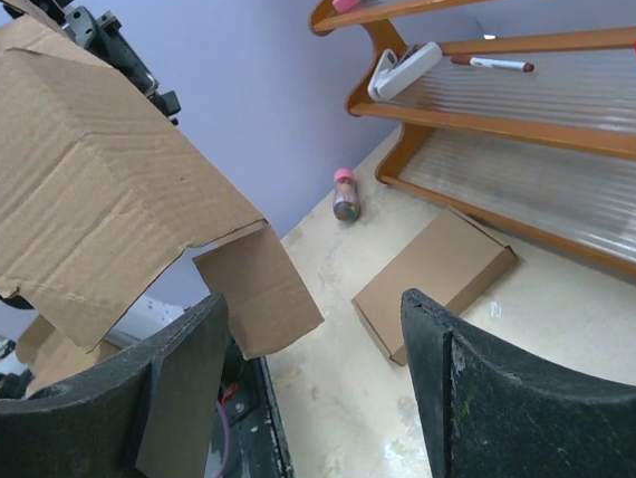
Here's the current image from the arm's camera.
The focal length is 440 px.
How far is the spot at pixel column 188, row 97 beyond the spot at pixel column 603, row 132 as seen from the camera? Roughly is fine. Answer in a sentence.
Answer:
It's 43 centimeters deeper.
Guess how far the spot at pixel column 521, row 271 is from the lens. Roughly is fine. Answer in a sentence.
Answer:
It's 54 centimeters away.
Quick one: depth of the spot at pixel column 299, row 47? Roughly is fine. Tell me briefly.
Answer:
Close to 83 centimeters.
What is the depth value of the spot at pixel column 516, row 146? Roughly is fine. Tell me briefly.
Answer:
Roughly 66 centimeters.
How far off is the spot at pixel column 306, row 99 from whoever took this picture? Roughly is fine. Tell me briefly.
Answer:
88 centimeters.
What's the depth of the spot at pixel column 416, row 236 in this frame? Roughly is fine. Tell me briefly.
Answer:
65 centimeters from the camera.
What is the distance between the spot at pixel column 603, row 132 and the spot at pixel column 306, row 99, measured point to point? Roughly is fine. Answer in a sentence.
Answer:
That's roughly 59 centimeters.
